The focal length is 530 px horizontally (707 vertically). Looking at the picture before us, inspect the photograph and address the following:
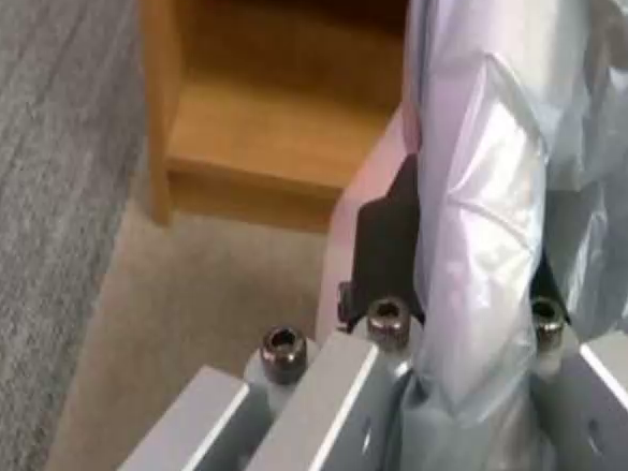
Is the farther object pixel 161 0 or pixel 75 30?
pixel 75 30

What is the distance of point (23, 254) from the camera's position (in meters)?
0.470

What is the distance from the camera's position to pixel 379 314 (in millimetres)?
104

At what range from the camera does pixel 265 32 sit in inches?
21.76

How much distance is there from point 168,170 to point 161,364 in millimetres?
120

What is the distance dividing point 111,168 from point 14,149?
0.275 ft

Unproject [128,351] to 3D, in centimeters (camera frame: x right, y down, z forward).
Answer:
(-14.4, 6.7, 44.5)

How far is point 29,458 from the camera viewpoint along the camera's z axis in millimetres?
401

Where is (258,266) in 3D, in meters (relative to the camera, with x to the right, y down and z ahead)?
(-0.049, 0.020, 0.494)

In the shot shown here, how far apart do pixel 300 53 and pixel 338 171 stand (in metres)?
0.128

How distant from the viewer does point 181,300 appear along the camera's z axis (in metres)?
0.471

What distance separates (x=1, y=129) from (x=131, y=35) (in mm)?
155

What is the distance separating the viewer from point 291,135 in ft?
1.598

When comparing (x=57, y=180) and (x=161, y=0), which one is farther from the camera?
(x=57, y=180)

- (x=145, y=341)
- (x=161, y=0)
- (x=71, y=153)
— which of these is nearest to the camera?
(x=161, y=0)

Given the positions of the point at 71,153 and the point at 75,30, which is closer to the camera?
the point at 71,153

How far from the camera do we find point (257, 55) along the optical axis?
1.750ft

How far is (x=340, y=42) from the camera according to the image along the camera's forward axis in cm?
56.8

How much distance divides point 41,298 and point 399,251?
0.414 m

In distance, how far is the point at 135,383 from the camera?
434 mm

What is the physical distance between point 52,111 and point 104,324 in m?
0.194

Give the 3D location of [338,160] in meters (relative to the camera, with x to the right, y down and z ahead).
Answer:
(0.024, -0.052, 0.483)

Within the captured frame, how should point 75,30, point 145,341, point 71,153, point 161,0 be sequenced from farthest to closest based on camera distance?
point 75,30, point 71,153, point 145,341, point 161,0
